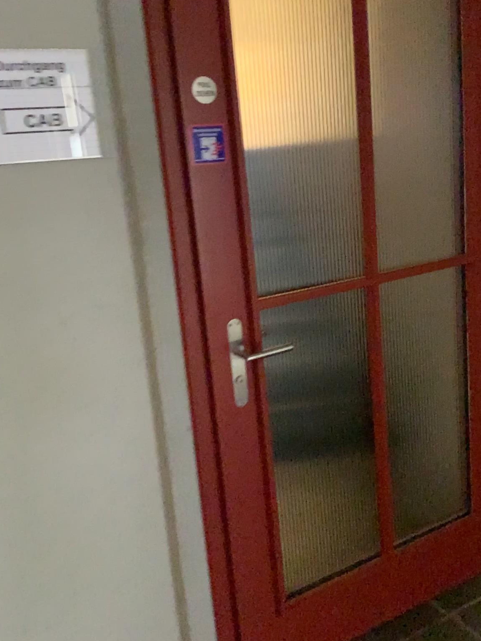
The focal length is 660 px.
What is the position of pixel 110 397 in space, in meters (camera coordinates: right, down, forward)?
(-0.29, 0.17, 1.49)

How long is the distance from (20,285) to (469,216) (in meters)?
1.36

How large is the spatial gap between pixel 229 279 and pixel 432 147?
1.05 m

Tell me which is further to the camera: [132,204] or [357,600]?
[357,600]

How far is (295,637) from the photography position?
1.93 m

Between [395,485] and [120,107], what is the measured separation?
1858mm

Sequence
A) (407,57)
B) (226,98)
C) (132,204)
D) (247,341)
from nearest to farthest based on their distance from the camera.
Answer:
(132,204), (226,98), (247,341), (407,57)

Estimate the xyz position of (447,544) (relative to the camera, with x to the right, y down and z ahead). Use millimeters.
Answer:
(691, 745, 2207)

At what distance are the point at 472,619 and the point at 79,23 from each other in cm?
200

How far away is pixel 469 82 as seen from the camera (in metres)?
1.87

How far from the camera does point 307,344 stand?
5.95 ft

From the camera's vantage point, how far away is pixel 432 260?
7.37ft

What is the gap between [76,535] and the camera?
1507mm

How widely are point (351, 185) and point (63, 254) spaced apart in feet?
2.66

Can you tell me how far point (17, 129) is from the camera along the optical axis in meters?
1.29

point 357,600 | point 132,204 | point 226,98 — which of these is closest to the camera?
point 132,204

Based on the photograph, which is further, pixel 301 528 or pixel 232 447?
pixel 301 528

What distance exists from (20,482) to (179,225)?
2.16ft

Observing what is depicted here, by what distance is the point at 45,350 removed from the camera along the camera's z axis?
1.40 meters

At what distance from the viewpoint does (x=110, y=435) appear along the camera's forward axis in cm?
150

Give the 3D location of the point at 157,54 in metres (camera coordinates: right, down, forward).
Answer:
(-0.19, -0.60, 1.47)

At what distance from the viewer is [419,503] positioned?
2601 millimetres

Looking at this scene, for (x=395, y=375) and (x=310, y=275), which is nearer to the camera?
(x=310, y=275)
